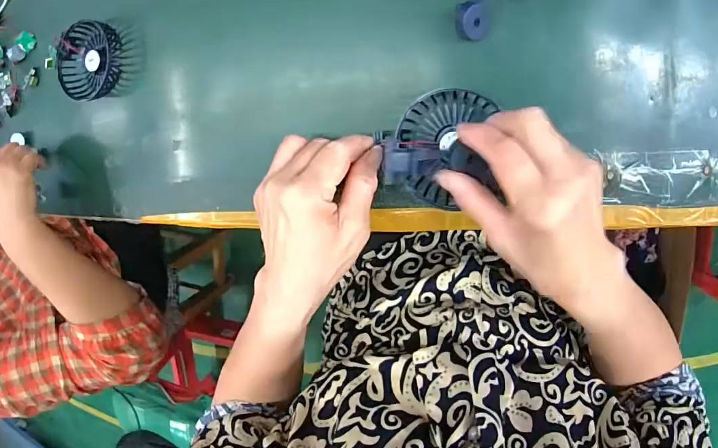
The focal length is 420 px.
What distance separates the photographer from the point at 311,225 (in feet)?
0.885

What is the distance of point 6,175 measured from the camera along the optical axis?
32.1cm

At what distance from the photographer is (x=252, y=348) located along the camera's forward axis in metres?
0.323

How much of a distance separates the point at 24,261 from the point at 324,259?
341mm

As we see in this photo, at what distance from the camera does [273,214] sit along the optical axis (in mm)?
279

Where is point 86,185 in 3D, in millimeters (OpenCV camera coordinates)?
(-314, -40, 409)

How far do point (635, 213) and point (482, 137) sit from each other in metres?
0.177

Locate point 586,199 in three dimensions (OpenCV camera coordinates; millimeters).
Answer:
(134, -11, 220)

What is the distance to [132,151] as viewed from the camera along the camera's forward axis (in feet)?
1.277

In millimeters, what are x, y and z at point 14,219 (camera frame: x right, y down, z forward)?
(-360, 4, 332)

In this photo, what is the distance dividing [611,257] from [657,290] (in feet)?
3.103

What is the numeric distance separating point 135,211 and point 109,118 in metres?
0.107

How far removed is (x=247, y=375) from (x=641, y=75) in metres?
0.415

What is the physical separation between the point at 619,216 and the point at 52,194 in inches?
23.79

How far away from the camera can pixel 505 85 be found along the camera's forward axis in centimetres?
29.8

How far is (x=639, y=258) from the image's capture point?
888 millimetres

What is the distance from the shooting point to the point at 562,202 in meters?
0.213

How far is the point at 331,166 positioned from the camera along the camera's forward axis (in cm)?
27.4
